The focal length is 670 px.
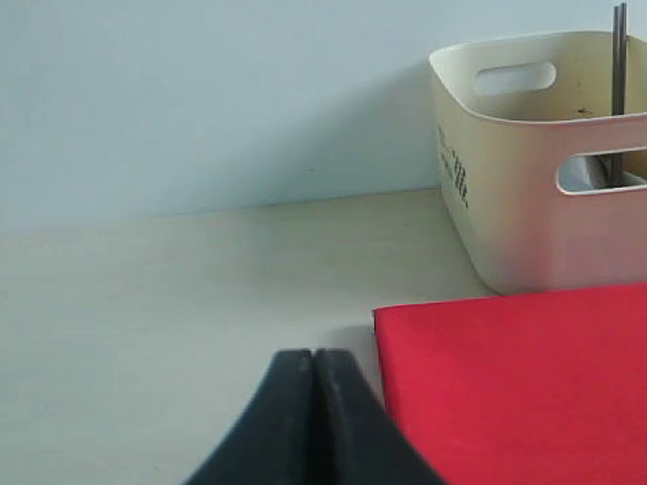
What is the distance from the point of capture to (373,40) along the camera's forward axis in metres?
0.609

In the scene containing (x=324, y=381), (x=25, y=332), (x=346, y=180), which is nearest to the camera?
(x=324, y=381)

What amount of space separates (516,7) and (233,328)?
376 millimetres

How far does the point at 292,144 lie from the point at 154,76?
144mm

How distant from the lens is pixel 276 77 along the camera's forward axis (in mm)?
620

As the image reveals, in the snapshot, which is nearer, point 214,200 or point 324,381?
point 324,381

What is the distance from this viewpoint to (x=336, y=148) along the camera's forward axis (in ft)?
2.169

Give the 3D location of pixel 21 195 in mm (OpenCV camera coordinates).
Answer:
(-299, -47, 667)

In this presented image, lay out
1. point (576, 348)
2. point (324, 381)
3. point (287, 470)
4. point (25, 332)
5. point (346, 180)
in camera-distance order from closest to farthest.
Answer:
point (287, 470)
point (324, 381)
point (576, 348)
point (25, 332)
point (346, 180)

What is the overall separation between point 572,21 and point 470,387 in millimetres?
381

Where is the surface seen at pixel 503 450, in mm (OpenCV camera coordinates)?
(93, 108, 358)

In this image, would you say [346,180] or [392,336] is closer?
[392,336]

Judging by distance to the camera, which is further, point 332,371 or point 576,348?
point 576,348

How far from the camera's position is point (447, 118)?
53.4 centimetres

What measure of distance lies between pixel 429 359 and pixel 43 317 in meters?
0.316

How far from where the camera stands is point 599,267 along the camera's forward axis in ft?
1.547

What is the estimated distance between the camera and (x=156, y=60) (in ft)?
1.988

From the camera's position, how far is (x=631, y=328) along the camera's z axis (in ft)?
1.415

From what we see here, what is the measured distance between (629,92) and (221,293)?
389mm

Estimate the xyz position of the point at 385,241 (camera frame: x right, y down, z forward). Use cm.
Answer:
(5.5, -0.1, 60.0)

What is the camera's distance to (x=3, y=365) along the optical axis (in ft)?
1.613

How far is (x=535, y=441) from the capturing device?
0.361 m

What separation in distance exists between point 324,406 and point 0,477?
0.370 m
